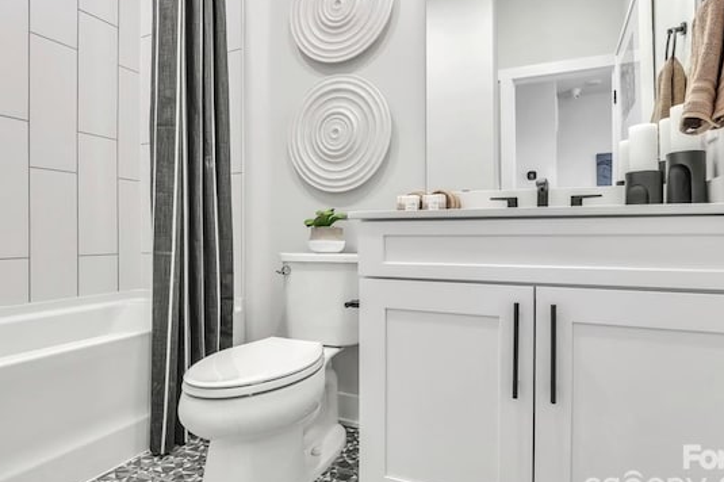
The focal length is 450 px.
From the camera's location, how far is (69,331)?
78.3 inches

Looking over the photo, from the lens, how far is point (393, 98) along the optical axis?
185 cm

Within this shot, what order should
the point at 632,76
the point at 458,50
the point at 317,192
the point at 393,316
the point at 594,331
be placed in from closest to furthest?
the point at 594,331 < the point at 393,316 < the point at 632,76 < the point at 458,50 < the point at 317,192

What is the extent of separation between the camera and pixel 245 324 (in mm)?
2118

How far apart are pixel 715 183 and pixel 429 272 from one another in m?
0.79

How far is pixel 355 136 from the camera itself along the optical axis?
1.91 metres

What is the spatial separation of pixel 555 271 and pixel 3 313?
201 cm

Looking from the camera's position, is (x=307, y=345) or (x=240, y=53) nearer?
(x=307, y=345)

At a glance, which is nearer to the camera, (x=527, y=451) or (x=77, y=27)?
(x=527, y=451)

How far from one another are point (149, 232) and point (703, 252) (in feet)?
7.88

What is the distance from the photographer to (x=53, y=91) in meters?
2.03

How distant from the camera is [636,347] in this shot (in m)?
0.92

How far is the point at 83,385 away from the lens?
5.00 ft

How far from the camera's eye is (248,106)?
7.03ft

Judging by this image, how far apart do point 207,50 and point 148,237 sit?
1087 millimetres

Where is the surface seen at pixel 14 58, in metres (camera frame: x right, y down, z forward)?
(-1.40, -0.74, 1.89)

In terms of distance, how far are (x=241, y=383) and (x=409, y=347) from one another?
18.2 inches

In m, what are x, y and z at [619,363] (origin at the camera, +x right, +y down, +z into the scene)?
(0.56, 0.27, 0.94)

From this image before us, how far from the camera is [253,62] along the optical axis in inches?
84.0

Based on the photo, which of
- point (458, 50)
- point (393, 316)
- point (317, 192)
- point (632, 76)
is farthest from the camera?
point (317, 192)

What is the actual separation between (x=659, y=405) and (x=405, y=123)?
131 centimetres

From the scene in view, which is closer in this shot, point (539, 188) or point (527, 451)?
point (527, 451)

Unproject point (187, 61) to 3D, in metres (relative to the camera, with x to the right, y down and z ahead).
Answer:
(-0.67, -0.70, 1.77)
